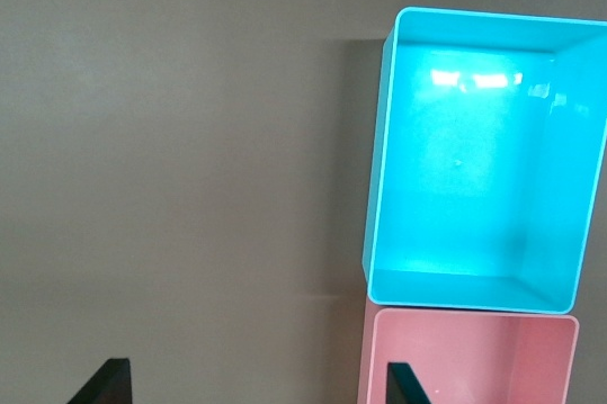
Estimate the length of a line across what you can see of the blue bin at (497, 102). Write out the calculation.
True size: about 32.0 cm
Opposite edges: (478, 309), (507, 14)
Size in pixels = sqrt((507 - 478)^2 + (309 - 14)^2) = 296 px
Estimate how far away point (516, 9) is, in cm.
53.3
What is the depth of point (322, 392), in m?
0.627
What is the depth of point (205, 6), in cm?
53.1
